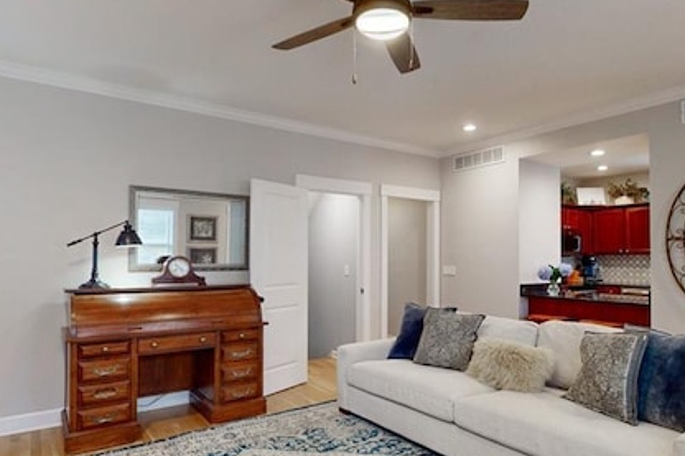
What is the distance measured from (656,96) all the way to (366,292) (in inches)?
135

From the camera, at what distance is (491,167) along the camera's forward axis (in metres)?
5.57

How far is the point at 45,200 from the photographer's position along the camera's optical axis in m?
3.96

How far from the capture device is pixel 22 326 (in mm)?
3843

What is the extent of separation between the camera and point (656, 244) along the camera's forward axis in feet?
13.1

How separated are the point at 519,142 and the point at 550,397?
329 cm

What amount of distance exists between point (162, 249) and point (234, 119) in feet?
4.67

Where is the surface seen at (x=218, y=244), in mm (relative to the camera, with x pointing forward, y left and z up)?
(4668, 1149, -164)

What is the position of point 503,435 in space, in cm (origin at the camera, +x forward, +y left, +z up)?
(252, -88, -113)

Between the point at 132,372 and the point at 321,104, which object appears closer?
the point at 132,372

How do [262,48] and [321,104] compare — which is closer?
[262,48]

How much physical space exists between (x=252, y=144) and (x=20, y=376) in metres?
2.72

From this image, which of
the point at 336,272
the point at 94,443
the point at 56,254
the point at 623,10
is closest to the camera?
the point at 623,10

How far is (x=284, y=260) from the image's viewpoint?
485cm

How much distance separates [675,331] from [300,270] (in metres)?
3.48

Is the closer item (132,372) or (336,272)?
(132,372)

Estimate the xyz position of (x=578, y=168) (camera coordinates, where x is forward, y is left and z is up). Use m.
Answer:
(6.65, -3.37, 0.84)

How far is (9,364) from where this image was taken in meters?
3.79

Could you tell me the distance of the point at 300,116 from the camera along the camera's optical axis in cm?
494

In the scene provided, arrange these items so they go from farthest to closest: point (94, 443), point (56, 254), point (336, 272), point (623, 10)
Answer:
point (336, 272), point (56, 254), point (94, 443), point (623, 10)

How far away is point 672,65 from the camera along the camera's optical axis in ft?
11.2

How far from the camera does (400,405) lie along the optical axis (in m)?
3.28

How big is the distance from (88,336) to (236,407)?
3.99 feet
